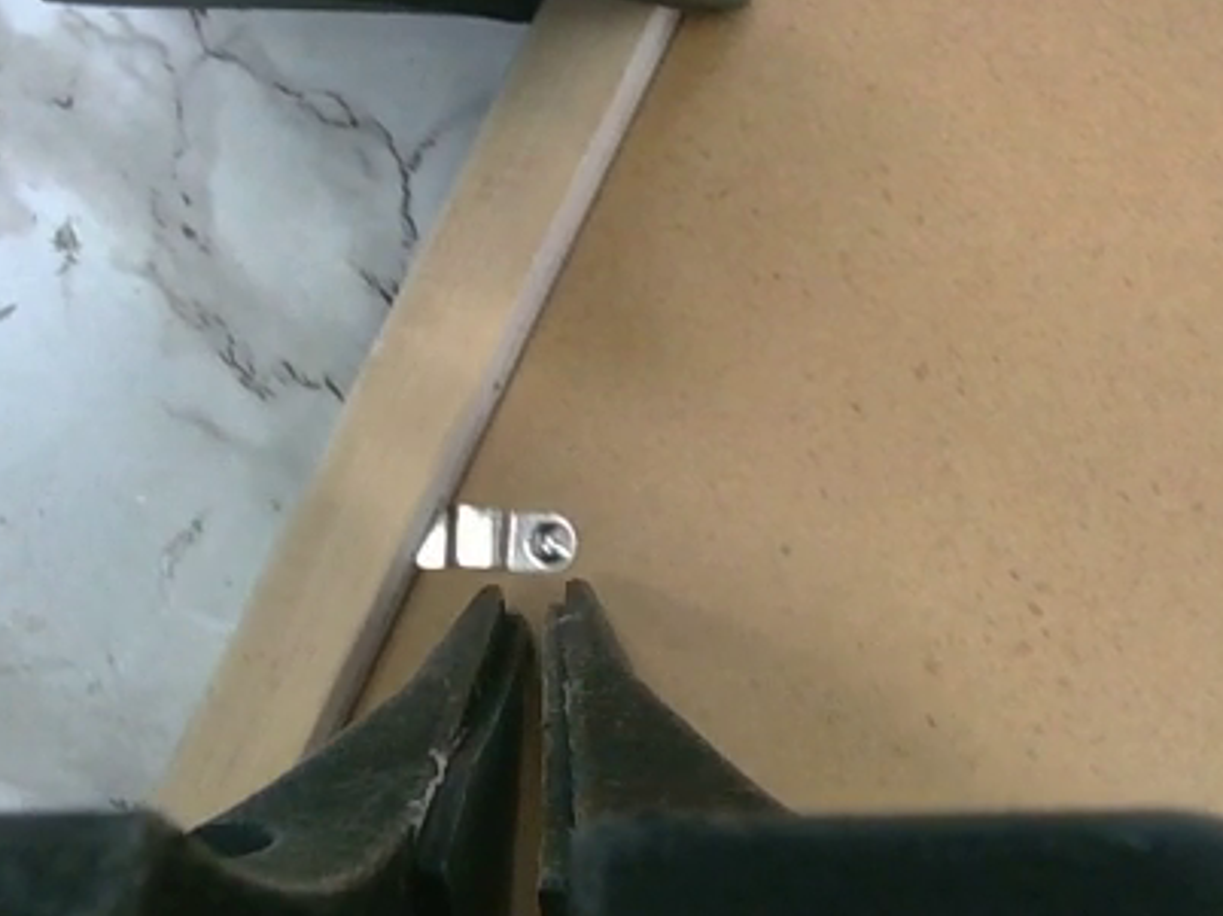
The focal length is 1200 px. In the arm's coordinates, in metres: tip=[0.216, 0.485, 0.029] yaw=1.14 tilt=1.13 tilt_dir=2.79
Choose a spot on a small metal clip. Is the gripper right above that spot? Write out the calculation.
Small metal clip: at (506, 540)
Going straight down, the gripper lands at: (553, 623)
Gap right in the picture: about -0.005 m
Gap up in the picture: about 0.012 m
Picture right, in the arm's axes = (cos(yaw), sin(yaw)) = (cos(1.14), sin(1.14)) = (0.418, 0.909)
Picture up, in the arm's axes = (-sin(yaw), cos(yaw)) = (-0.909, 0.418)
Move = gap right * picture right + gap up * picture up = -0.005 * (0.418, 0.909) + 0.012 * (-0.909, 0.418) = (-0.013, 0.000) m
Goal = tip + move = (0.216, 0.485) + (-0.013, 0.000) = (0.203, 0.485) m
Length of the move = sqrt((-0.013)^2 + 0.000^2) = 0.013 m
Lined up (within 0.02 m)? 0.013 < 0.02, so yes
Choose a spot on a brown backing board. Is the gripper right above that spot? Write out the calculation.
Brown backing board: at (1029, 394)
Going straight down, the gripper lands at: (553, 623)
Gap right in the picture: about 0.064 m
Gap up in the picture: about 0.027 m
Picture right, in the arm's axes = (cos(yaw), sin(yaw)) = (cos(1.14), sin(1.14)) = (0.418, 0.909)
Picture up, in the arm's axes = (-sin(yaw), cos(yaw)) = (-0.909, 0.418)
Move = gap right * picture right + gap up * picture up = 0.064 * (0.418, 0.909) + 0.027 * (-0.909, 0.418) = (0.002, 0.069) m
Goal = tip + move = (0.216, 0.485) + (0.002, 0.069) = (0.218, 0.554) m
Length of the move = sqrt(0.002^2 + 0.069^2) = 0.069 m
Lined up (within 0.02 m)? 0.069 >= 0.02, so no
